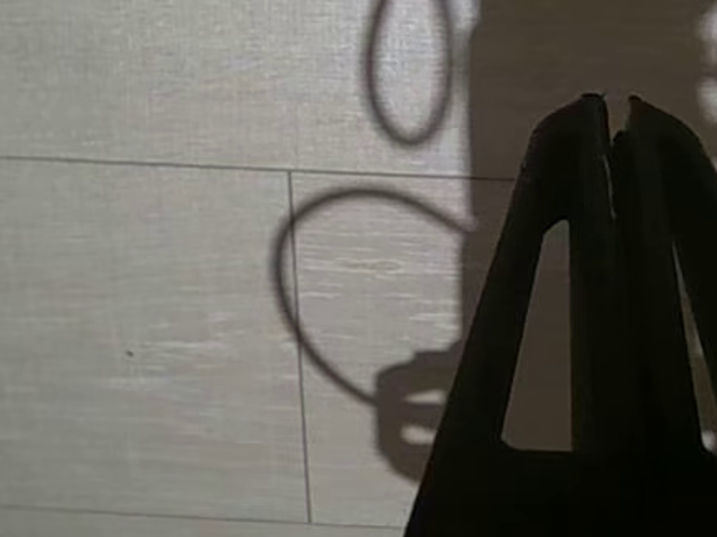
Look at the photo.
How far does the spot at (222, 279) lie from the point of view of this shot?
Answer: 51.0 cm
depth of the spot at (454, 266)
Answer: 48.7 cm
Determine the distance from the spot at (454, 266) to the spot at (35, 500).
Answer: 26.3 cm
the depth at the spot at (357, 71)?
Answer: 45.0 cm
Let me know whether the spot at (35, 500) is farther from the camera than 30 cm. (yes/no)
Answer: Yes
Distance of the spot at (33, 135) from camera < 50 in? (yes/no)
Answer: Yes
